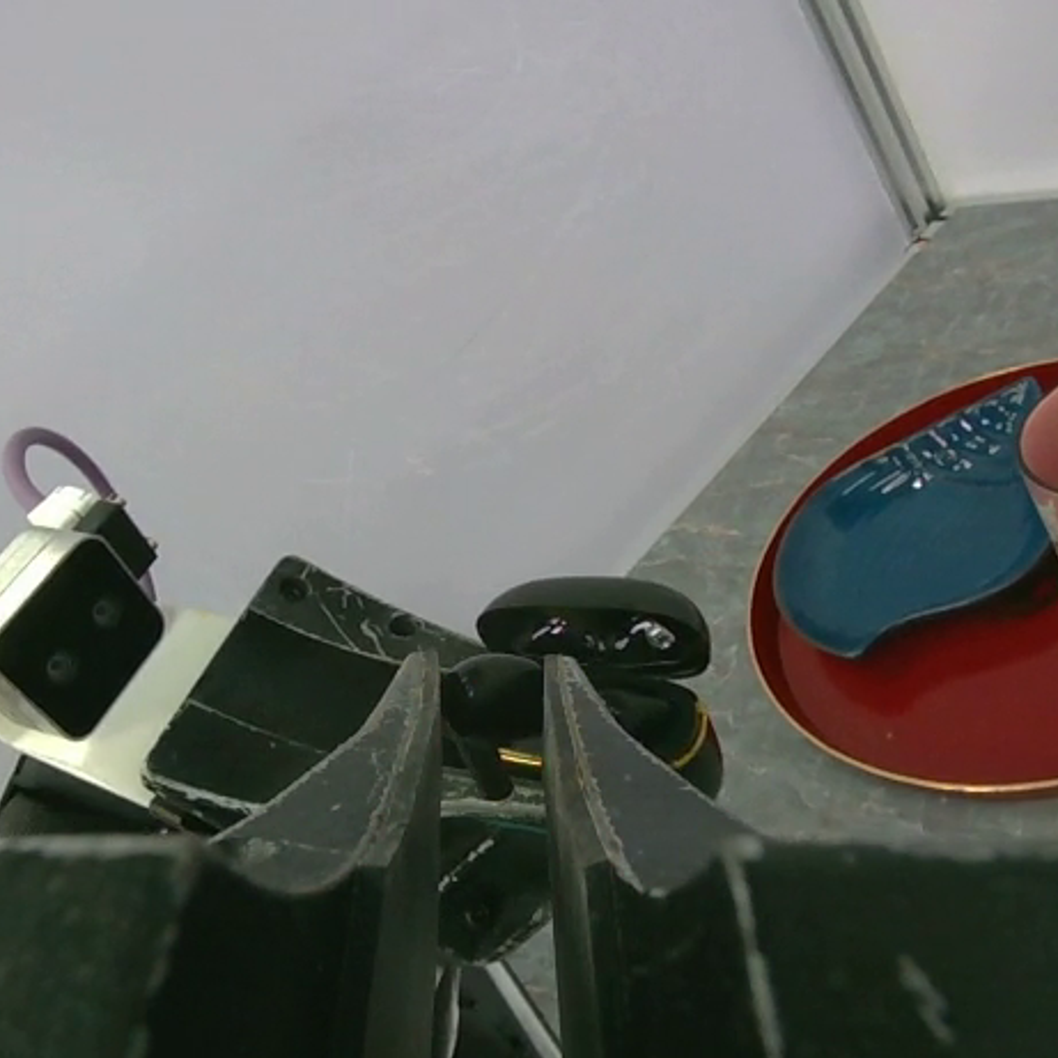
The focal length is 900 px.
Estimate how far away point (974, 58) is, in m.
0.706
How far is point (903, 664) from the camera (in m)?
0.505
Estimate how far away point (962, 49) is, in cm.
70.8
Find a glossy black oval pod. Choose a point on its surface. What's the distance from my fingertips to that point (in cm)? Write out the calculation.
Where the fingertips would meet: at (498, 678), depth ≈ 14.9 cm
Glossy black oval pod: at (629, 625), depth ≈ 18.3 cm
Ahead = object depth - fingertip depth = 18.3 - 14.9 = 3.4 cm
Right of the fingertips ≈ 2.6 cm
Down from the fingertips ≈ -0.6 cm
Distance = √(ahead² + right² + down²) = √(3.4² + 2.6² + (-0.6)²) = 4.3 cm
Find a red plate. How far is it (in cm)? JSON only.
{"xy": [1001, 698], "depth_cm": 45.7}
